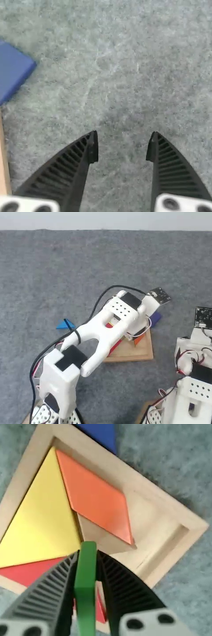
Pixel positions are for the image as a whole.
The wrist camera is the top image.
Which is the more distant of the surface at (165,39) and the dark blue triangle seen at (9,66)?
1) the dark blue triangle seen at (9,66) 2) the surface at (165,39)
2
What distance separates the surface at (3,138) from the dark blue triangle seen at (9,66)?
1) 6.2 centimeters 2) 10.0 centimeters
1
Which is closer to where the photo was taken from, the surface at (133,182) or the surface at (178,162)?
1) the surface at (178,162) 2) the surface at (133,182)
1
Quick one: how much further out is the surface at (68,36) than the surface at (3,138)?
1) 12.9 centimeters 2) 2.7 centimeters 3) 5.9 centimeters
2
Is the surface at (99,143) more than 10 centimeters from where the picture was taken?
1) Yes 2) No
1
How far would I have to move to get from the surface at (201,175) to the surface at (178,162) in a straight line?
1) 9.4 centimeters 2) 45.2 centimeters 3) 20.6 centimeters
1
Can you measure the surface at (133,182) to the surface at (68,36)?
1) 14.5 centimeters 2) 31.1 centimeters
1
